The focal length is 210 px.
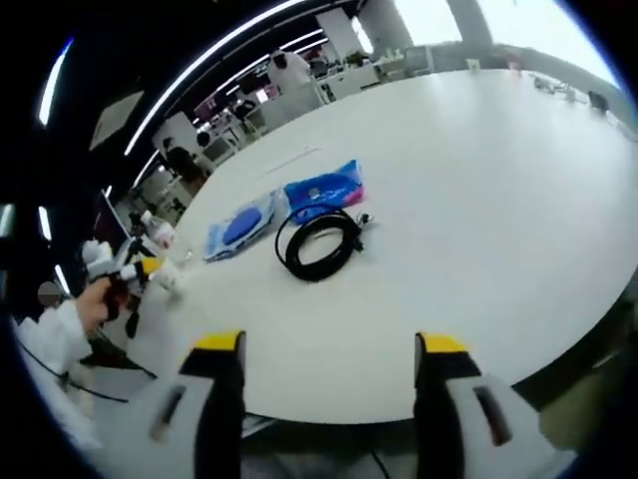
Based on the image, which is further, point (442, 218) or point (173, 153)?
point (173, 153)

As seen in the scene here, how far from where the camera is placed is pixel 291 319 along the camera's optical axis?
0.748ft

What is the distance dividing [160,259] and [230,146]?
2.806 metres

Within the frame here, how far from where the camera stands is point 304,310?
0.752 ft

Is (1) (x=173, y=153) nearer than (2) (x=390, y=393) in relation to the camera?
No

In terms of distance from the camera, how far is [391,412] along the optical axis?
0.124 metres

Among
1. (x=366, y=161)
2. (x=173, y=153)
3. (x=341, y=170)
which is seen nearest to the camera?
(x=341, y=170)

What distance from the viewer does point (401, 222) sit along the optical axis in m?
0.248

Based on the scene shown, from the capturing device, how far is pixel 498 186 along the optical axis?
0.674ft

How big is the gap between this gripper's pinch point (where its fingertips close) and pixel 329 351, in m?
0.078

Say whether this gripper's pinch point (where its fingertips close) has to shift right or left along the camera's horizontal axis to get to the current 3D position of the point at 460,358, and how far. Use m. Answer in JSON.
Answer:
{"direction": "right", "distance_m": 0.049}

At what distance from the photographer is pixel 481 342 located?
0.126 meters

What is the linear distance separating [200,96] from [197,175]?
2917 millimetres

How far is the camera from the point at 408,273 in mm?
202

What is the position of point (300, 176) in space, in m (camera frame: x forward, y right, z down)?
(0.450, -0.062, -0.149)

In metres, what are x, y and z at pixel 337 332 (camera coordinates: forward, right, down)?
(0.196, 0.009, 0.090)

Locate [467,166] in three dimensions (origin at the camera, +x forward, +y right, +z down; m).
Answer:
(0.253, 0.212, -0.117)

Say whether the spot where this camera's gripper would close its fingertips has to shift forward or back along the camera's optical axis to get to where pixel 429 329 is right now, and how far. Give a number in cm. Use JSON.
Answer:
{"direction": "forward", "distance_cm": 3.0}

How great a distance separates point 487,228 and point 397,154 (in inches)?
8.83

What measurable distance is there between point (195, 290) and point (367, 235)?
359 mm

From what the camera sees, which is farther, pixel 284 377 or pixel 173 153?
pixel 173 153

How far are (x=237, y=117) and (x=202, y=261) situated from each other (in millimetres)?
2556

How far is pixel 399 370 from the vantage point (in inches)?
5.78

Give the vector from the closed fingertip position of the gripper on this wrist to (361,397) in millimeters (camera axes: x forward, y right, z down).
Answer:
(16, 17, 80)

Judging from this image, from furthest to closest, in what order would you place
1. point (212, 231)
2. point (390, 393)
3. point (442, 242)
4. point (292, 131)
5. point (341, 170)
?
point (292, 131), point (212, 231), point (341, 170), point (442, 242), point (390, 393)

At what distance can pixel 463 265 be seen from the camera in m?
0.177

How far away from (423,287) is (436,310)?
0.028m
